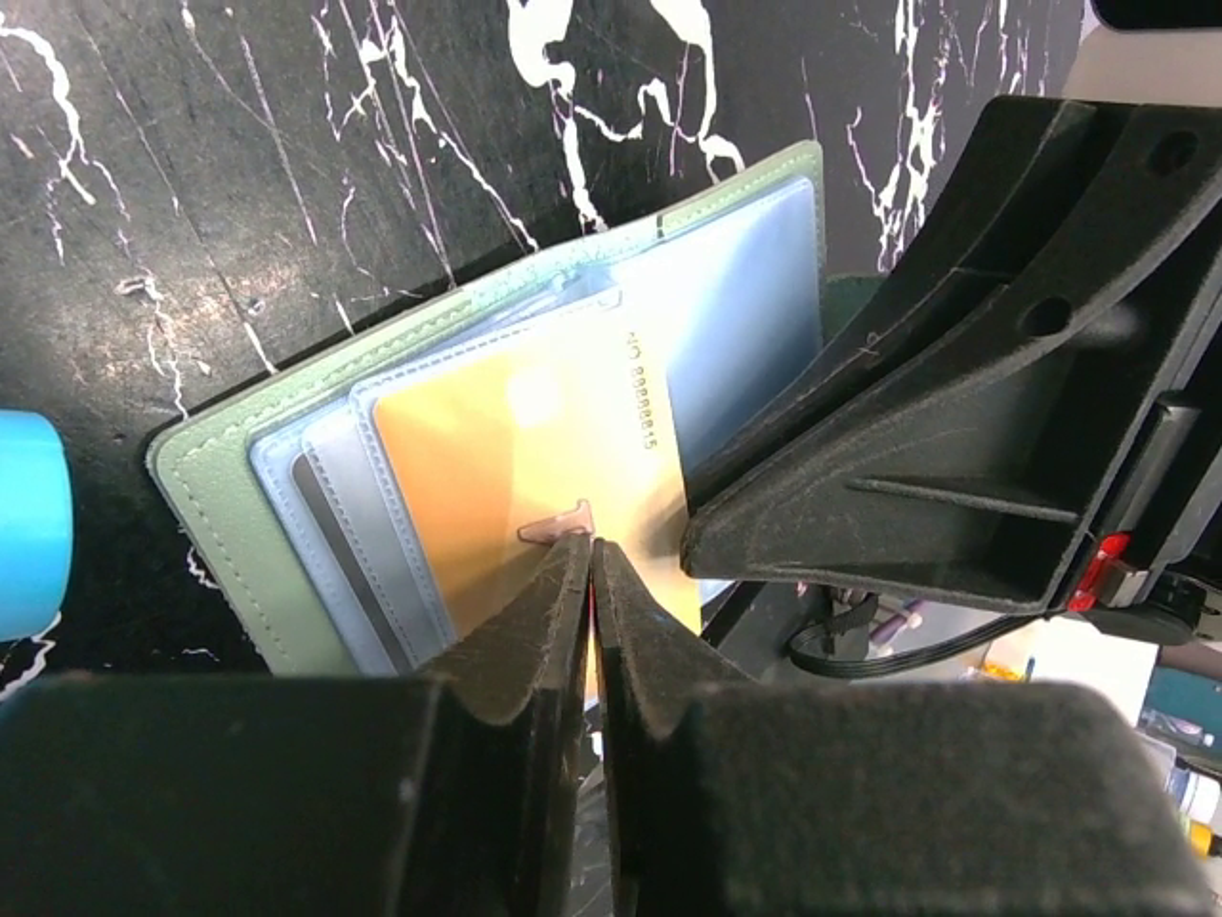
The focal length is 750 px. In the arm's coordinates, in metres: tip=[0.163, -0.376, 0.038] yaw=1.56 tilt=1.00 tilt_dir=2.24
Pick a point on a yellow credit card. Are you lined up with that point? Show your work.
Yellow credit card: pixel (531, 440)
Where the gripper would land if lowered vertically: (505, 526)
Error right in the picture ≈ -0.011 m (as if seen from straight overhead; perspective puts the point's pixel right of the landing spot)
Error up in the picture ≈ 0.026 m
Picture right, in the arm's axes = (cos(yaw), sin(yaw)) = (cos(1.56), sin(1.56)) = (0.011, 1.000)
Picture up, in the arm's axes = (-sin(yaw), cos(yaw)) = (-1.000, 0.011)
Move = error right × picture right + error up × picture up = -0.011 × (0.011, 1.000) + 0.026 × (-1.000, 0.011) = (-0.026, -0.011) m
Target = tip + move = (0.163, -0.376) + (-0.026, -0.011) = (0.137, -0.387) m
Distance to move = √((-0.026)² + (-0.011)²) = 0.028 m
Lined up (within 0.02 m)? 0.028 ≥ 0.02, so no
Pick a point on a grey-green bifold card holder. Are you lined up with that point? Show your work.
Grey-green bifold card holder: pixel (260, 476)
Where the gripper would land if lowered vertically: (505, 526)
Error right in the picture ≈ -0.054 m
Error up in the picture ≈ 0.026 m
Picture right, in the arm's axes = (cos(yaw), sin(yaw)) = (cos(1.56), sin(1.56)) = (0.011, 1.000)
Picture up, in the arm's axes = (-sin(yaw), cos(yaw)) = (-1.000, 0.011)
Move = error right × picture right + error up × picture up = -0.054 × (0.011, 1.000) + 0.026 × (-1.000, 0.011) = (-0.027, -0.054) m
Target = tip + move = (0.163, -0.376) + (-0.027, -0.054) = (0.136, -0.430) m
Distance to move = √((-0.027)² + (-0.054)²) = 0.060 m
Lined up (within 0.02 m)? 0.060 ≥ 0.02, so no
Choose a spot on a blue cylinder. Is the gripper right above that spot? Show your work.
Blue cylinder: pixel (35, 488)
Where the gripper would land if lowered vertically: (505, 526)
Error right in the picture ≈ -0.086 m
Error up in the picture ≈ 0.038 m
Picture right, in the arm's axes = (cos(yaw), sin(yaw)) = (cos(1.56), sin(1.56)) = (0.011, 1.000)
Picture up, in the arm's axes = (-sin(yaw), cos(yaw)) = (-1.000, 0.011)
Move = error right × picture right + error up × picture up = -0.086 × (0.011, 1.000) + 0.038 × (-1.000, 0.011) = (-0.039, -0.086) m
Target = tip + move = (0.163, -0.376) + (-0.039, -0.086) = (0.124, -0.462) m
Distance to move = √((-0.039)² + (-0.086)²) = 0.094 m
Lined up (within 0.02 m)? 0.094 ≥ 0.02, so no
